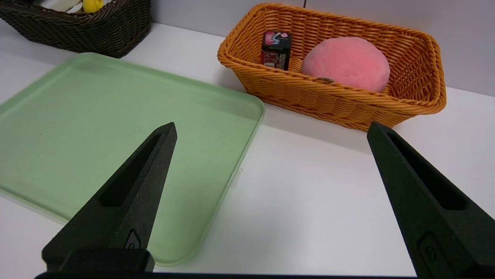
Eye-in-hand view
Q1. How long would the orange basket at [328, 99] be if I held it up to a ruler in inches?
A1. 11.4

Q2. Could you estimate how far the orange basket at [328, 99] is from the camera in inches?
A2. 12.9

